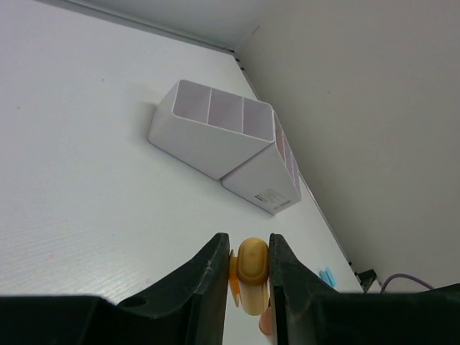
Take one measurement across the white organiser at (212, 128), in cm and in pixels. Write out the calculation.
Real span ≈ 13.5 cm
Opposite edges: (201, 171), (224, 91)
Span in pixels = √((224 − 201)² + (171 − 91)²) = 83 px
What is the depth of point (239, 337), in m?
0.46
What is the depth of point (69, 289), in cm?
32.8
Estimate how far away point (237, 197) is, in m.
0.60
